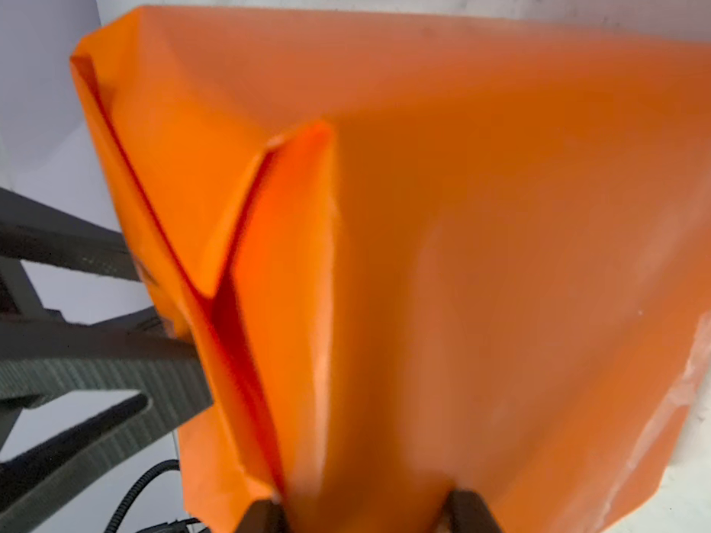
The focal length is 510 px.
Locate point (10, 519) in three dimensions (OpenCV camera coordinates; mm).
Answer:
(-77, 52, 120)

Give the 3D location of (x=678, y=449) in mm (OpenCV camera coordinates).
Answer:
(106, 55, 172)

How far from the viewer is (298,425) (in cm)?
7.3

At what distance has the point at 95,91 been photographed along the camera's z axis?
0.341ft

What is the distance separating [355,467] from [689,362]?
11.7cm

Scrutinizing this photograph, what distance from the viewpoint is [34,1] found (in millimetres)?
550

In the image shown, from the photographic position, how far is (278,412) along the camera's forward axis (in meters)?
0.076

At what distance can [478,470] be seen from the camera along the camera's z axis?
0.091m

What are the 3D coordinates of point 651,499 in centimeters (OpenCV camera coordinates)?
(10.4, 7.5, 18.5)

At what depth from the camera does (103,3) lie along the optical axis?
530 mm

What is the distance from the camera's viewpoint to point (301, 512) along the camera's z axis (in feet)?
0.260

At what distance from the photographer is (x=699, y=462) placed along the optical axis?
0.168 meters

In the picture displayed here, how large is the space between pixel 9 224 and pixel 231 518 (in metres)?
0.085

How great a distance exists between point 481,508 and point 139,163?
0.269 ft

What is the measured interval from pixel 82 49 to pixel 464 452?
0.345 ft

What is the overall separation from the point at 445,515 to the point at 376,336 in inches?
1.62

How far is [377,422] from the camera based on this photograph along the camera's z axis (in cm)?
7.2
